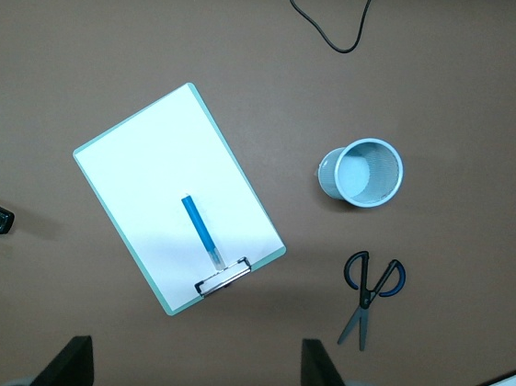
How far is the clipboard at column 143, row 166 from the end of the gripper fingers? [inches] 17.4 in
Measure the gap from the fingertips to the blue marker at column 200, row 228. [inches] 15.6 in
